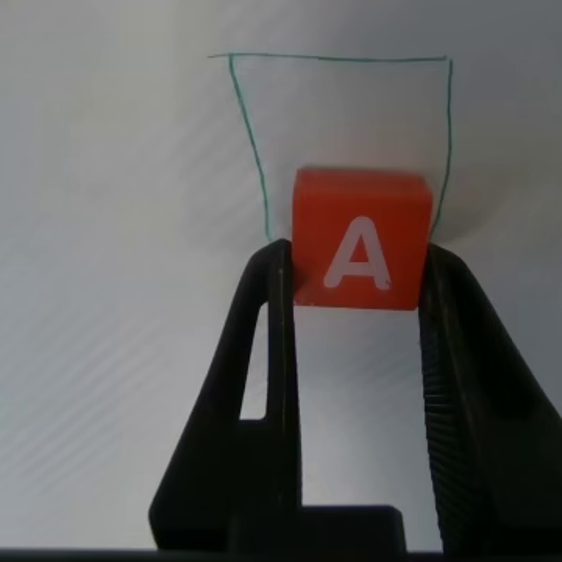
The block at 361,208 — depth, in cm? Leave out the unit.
10.6
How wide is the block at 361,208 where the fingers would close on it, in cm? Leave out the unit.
2.9
